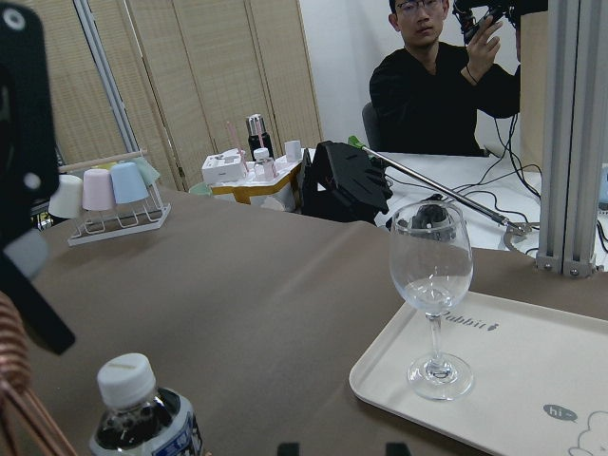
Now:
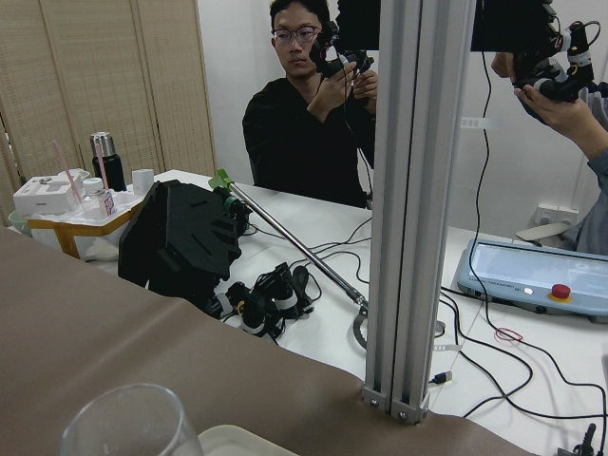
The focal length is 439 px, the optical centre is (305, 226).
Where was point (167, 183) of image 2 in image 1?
[324, 143]
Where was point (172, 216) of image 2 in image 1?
[335, 165]
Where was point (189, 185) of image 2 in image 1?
[340, 144]
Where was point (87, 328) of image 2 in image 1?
[296, 245]
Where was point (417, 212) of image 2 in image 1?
[585, 96]
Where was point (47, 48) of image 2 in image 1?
[186, 58]
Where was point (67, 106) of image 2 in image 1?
[204, 106]
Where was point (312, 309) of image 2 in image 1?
hidden
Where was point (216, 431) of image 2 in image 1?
hidden
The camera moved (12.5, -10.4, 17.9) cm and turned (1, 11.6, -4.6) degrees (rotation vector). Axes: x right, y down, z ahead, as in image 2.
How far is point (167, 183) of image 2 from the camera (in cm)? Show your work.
Same point in image 1: (324, 143)
Lens distortion: small
Without the rotation = (324, 143) rotated by (-1, -11.6, 4.6) degrees = (241, 148)
Parallax in x = 241 - 167 = 74 px
Pixels from centre = 241 - 305 = -64 px
Depth = (focal length · move right - pixels from centre · move ahead) / parallax = (439 · 12.5 - (-64) · 17.9) / 74 = (5487.5 - (-1145.6)) / 74 = 6633.1 / 74 = 89.6 cm
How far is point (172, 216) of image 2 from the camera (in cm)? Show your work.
Same point in image 1: (335, 165)
Lens distortion: small
Without the rotation = (335, 165) rotated by (-1, -11.6, 4.6) degrees = (250, 172)
Parallax in x = 250 - 172 = 78 px
Pixels from centre = 250 - 305 = -55 px
Depth = (focal length · move right - pixels from centre · move ahead) / parallax = (439 · 12.5 - (-55) · 17.9) / 78 = (5487.5 - (-984.5)) / 78 = 6472 / 78 = 83.0 cm
